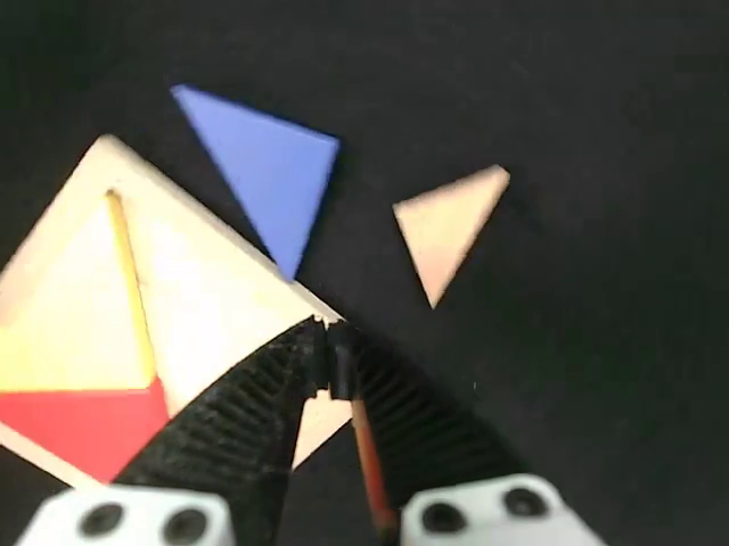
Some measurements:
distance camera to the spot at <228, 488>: 79mm
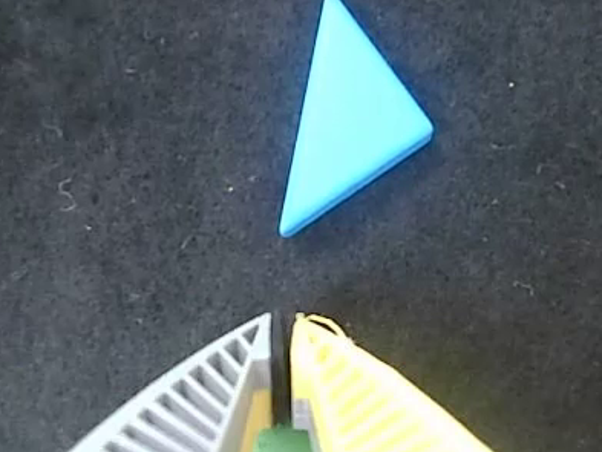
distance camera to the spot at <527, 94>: 132mm
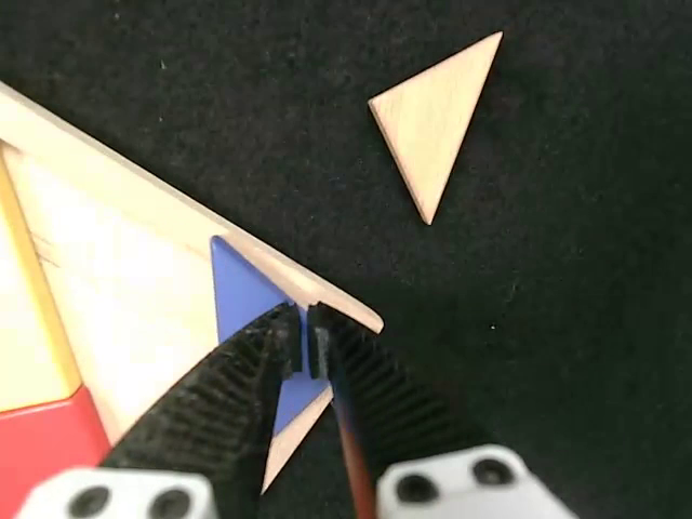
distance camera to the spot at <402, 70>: 126mm
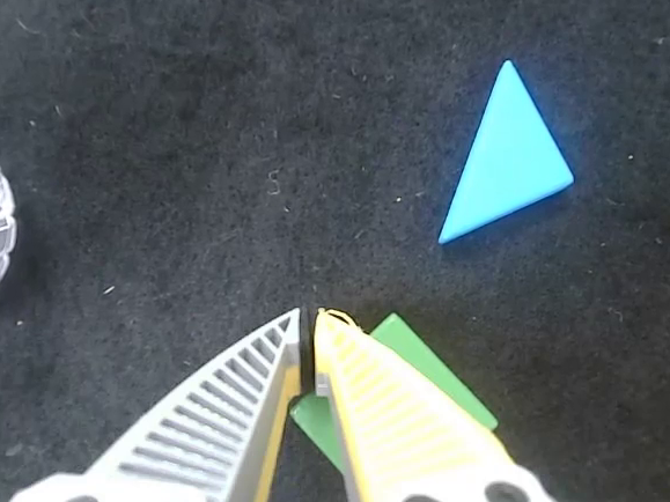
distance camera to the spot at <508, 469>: 78mm
